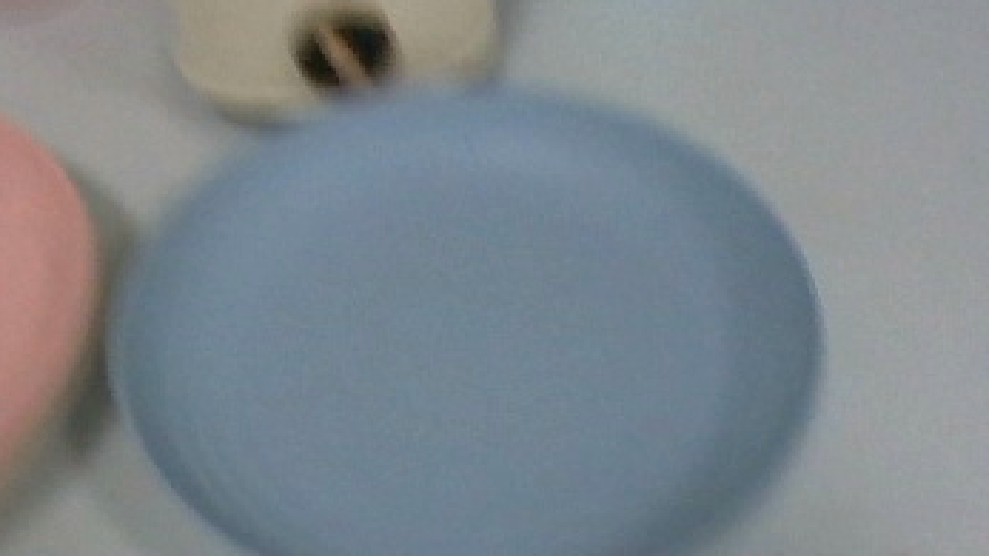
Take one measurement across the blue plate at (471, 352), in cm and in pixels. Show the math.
Actual size ≈ 23.1 cm
Edges: (109, 349), (819, 349)
Size in the image = 819 - 109 = 710 px
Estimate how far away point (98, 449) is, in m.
0.389
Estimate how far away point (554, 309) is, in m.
0.425
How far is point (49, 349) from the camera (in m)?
0.394
